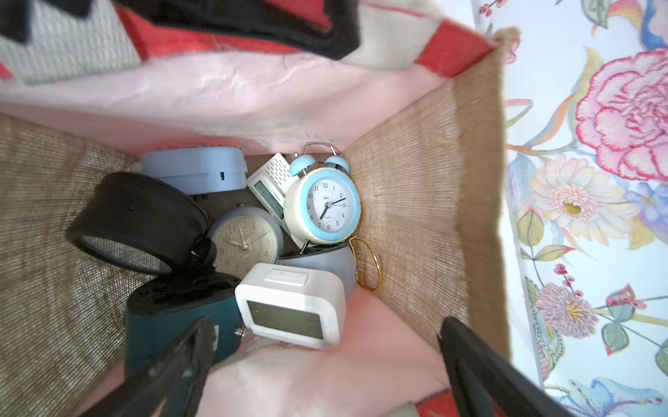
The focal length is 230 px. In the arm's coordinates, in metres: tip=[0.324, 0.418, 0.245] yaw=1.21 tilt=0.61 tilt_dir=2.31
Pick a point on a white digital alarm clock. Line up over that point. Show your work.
White digital alarm clock: pixel (292, 306)
Spot straight below the gripper: (294, 281)
Offset right in the picture: about -0.003 m
Offset up in the picture: about -0.015 m
Picture right, in the arm's axes = (cos(yaw), sin(yaw)) = (cos(1.21), sin(1.21)) = (0.353, 0.936)
Picture up, in the arm's axes = (-sin(yaw), cos(yaw)) = (-0.936, 0.353)
Move = offset right * picture right + offset up * picture up = -0.003 * (0.353, 0.936) + (-0.015) * (-0.936, 0.353) = (0.013, -0.008) m
New position = tip + move = (0.324, 0.418) + (0.013, -0.008) = (0.337, 0.410) m
Length of the move = sqrt(0.013^2 + (-0.008)^2) = 0.015 m
Lined up before the move (within 0.02 m)? 0.015 < 0.02, so yes
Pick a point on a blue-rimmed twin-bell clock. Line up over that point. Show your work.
Blue-rimmed twin-bell clock: pixel (323, 205)
Spot straight below the gripper: (294, 281)
Offset right in the picture: about 0.045 m
Offset up in the picture: about 0.057 m
Picture right, in the arm's axes = (cos(yaw), sin(yaw)) = (cos(1.21), sin(1.21)) = (0.353, 0.936)
Picture up, in the arm's axes = (-sin(yaw), cos(yaw)) = (-0.936, 0.353)
Move = offset right * picture right + offset up * picture up = 0.045 * (0.353, 0.936) + 0.057 * (-0.936, 0.353) = (-0.037, 0.062) m
New position = tip + move = (0.324, 0.418) + (-0.037, 0.062) = (0.287, 0.480) m
Length of the move = sqrt((-0.037)^2 + 0.062^2) = 0.072 m
Lined up before the move (within 0.02 m)? 0.072 >= 0.02, so no
